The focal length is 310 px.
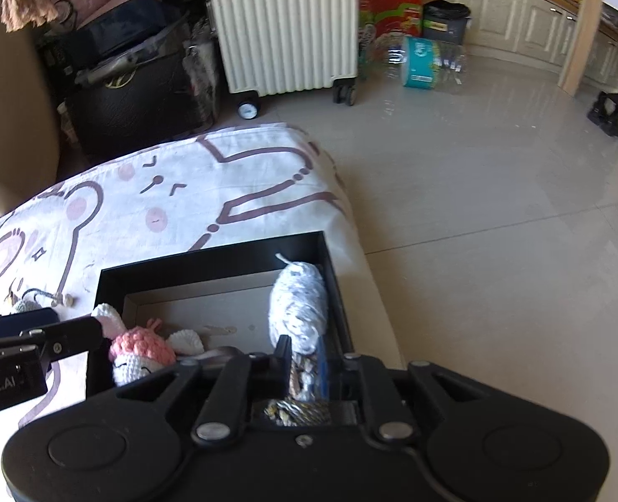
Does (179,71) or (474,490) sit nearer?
(474,490)

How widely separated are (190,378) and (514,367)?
1.634 ft

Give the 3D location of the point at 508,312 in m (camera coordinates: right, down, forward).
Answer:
(0.337, 0.100, 0.442)

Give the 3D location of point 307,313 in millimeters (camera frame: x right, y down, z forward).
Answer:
(-1, 45, 223)

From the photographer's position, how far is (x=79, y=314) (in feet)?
0.912

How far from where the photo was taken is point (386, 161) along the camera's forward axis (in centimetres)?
65.5

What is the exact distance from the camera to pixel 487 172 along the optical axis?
0.636 meters

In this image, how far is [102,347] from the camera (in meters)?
0.199

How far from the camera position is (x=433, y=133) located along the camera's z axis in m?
0.719

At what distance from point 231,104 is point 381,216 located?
0.557 metres

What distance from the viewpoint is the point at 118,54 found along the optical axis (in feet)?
1.844

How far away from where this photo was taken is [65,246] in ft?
1.118

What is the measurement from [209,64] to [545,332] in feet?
3.027

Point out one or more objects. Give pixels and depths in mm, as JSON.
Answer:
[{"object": "box", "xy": [217, 263], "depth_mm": 252}]

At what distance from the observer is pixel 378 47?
866mm

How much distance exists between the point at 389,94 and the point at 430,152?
0.296 meters

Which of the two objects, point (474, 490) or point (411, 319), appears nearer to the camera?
point (474, 490)

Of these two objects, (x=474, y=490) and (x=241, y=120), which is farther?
(x=241, y=120)
